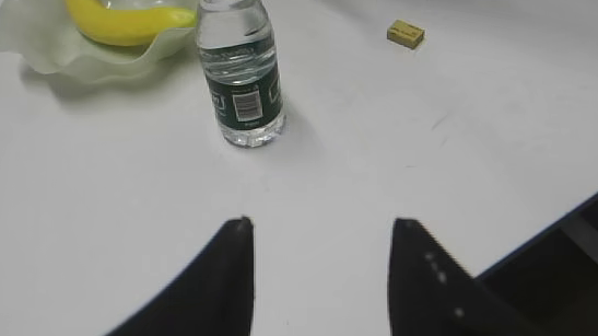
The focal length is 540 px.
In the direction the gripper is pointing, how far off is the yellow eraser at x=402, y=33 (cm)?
42 cm.
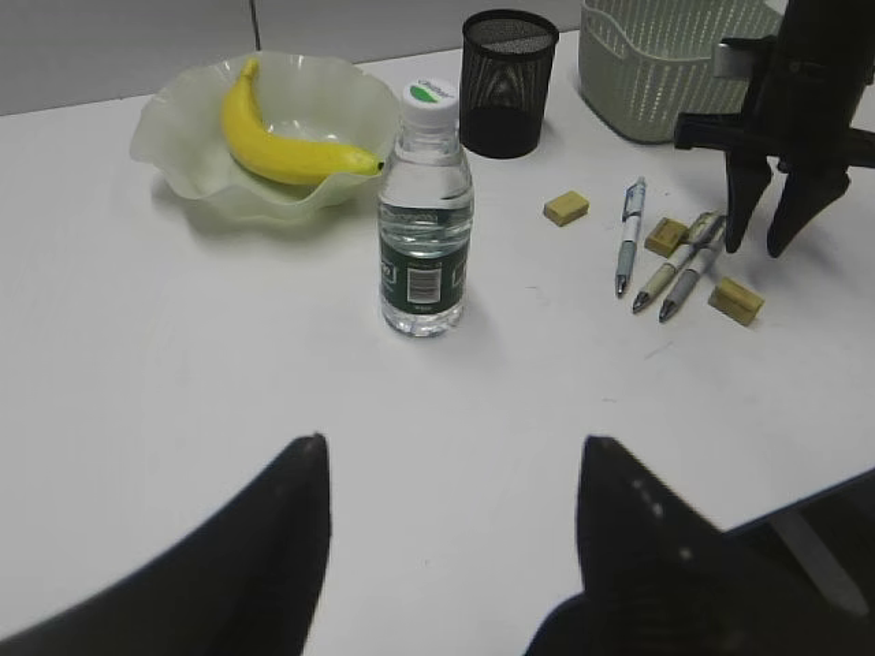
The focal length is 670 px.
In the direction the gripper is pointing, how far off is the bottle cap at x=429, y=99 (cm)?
26 cm.
